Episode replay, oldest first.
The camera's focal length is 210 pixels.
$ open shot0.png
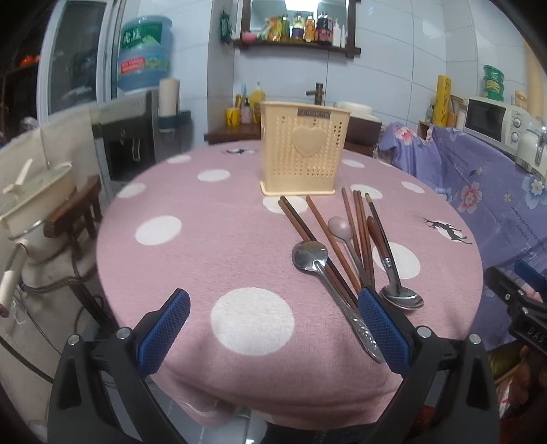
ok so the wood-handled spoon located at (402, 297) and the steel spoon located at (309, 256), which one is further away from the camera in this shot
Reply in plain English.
Of the pair the wood-handled spoon located at (402, 297) and the steel spoon located at (309, 256), the one farther out is the steel spoon.
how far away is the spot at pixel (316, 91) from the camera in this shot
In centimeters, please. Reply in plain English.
The estimated depth of the spot at pixel (316, 91) from the camera is 101.0cm.
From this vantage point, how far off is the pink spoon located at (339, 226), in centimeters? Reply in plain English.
In camera coordinates, the pink spoon located at (339, 226) has a depth of 26.0cm.
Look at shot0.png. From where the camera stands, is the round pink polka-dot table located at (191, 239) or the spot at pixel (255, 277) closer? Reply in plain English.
Of the round pink polka-dot table located at (191, 239) and the spot at pixel (255, 277), the one in front from the camera's view is the spot at pixel (255, 277).
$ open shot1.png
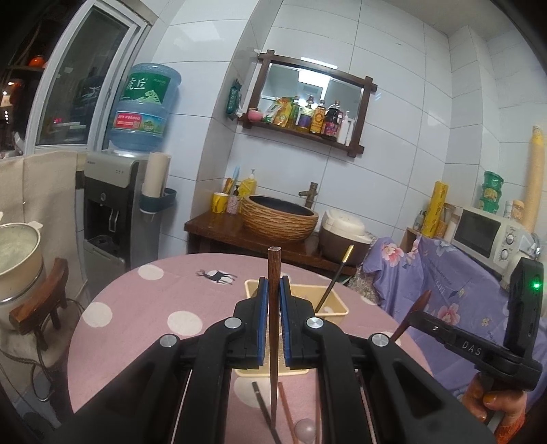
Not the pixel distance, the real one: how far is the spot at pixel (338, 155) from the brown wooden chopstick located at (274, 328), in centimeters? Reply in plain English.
The segment joining the spot at pixel (338, 155) and the brown wooden chopstick located at (274, 328) has a length of 124.9cm.
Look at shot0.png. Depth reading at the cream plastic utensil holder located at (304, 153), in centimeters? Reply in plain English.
From the lens, the cream plastic utensil holder located at (304, 153) is about 31.5cm away.
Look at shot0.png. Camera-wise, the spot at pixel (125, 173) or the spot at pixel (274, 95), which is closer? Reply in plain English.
Between the spot at pixel (125, 173) and the spot at pixel (274, 95), the lens is nearest to the spot at pixel (125, 173).
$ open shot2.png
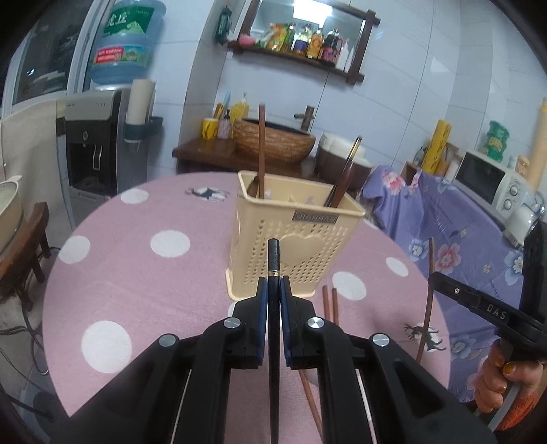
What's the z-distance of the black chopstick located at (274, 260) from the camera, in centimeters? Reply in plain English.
In camera coordinates, the black chopstick located at (274, 260) has a depth of 12.6cm.
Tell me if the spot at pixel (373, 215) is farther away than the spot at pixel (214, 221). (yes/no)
Yes
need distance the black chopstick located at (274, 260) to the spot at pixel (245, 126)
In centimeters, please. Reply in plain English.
From the black chopstick located at (274, 260) to the spot at pixel (245, 126) it is 78.2cm.
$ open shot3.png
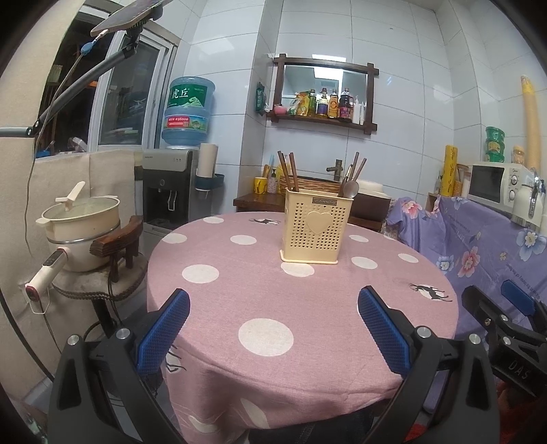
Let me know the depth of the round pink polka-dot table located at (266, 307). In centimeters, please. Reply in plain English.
Looking through the camera, the round pink polka-dot table located at (266, 307) is about 30.0cm away.
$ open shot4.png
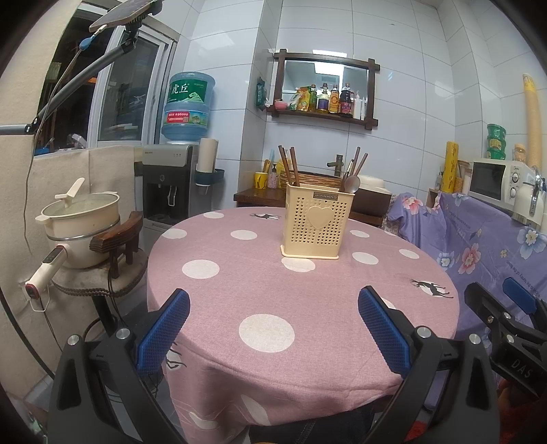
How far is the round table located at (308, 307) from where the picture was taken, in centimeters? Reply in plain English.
Looking through the camera, the round table located at (308, 307) is about 29.8cm away.
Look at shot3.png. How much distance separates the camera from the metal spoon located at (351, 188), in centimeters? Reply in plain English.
The range from the camera to the metal spoon located at (351, 188) is 42.4cm.
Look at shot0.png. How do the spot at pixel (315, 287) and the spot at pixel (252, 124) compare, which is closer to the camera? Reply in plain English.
The nearer to the camera, of the spot at pixel (315, 287) and the spot at pixel (252, 124), is the spot at pixel (315, 287).
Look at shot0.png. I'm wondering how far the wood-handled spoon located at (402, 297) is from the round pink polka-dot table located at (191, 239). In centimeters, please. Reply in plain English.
A straight line from the round pink polka-dot table located at (191, 239) to the wood-handled spoon located at (402, 297) would be 24.2cm long.
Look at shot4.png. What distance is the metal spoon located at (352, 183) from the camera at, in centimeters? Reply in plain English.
The camera is separated from the metal spoon located at (352, 183) by 41.9cm.
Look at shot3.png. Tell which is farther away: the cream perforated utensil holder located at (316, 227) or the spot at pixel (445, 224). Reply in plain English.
Of the cream perforated utensil holder located at (316, 227) and the spot at pixel (445, 224), the camera is farther from the spot at pixel (445, 224).
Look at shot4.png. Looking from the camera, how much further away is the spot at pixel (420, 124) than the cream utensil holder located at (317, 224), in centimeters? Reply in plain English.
The extra depth of the spot at pixel (420, 124) over the cream utensil holder located at (317, 224) is 67.7cm.
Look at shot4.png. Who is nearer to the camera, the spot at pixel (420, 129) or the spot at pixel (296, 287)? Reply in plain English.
When the spot at pixel (420, 129) and the spot at pixel (296, 287) are compared by distance to the camera, the closer is the spot at pixel (296, 287).
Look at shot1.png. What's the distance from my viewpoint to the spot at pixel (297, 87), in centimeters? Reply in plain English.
The estimated depth of the spot at pixel (297, 87) from the camera is 108.8cm.
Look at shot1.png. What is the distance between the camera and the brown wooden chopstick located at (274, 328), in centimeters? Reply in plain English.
Looking through the camera, the brown wooden chopstick located at (274, 328) is about 11.7cm away.
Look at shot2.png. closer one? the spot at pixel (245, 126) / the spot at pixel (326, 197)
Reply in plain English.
Of the two, the spot at pixel (245, 126) and the spot at pixel (326, 197), the one nearest the camera is the spot at pixel (326, 197).
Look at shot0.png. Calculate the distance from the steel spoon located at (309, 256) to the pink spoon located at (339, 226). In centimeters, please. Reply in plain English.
Taking depth into account, the steel spoon located at (309, 256) and the pink spoon located at (339, 226) are 7.4cm apart.
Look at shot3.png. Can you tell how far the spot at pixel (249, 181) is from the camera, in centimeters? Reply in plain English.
From the lens, the spot at pixel (249, 181) is about 130.0cm away.
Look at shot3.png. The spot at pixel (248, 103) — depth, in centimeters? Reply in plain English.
Measured from the camera, the spot at pixel (248, 103) is 103.8cm away.
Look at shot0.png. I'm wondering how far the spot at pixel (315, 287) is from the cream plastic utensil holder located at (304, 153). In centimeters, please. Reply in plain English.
The straight-line distance between the cream plastic utensil holder located at (304, 153) and the spot at pixel (315, 287) is 21.2cm.
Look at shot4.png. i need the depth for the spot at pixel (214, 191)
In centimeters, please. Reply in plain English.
From where the picture was taken, the spot at pixel (214, 191) is about 119.7cm away.
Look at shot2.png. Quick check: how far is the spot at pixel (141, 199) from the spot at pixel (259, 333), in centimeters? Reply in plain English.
A straight line from the spot at pixel (141, 199) to the spot at pixel (259, 333) would be 44.9cm long.
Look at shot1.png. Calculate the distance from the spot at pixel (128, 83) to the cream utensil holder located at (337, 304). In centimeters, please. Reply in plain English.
A straight line from the spot at pixel (128, 83) to the cream utensil holder located at (337, 304) would be 101.8cm long.
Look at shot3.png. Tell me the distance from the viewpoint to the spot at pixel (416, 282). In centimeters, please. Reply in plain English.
Along the camera's viewing axis, the spot at pixel (416, 282) is 39.8cm out.
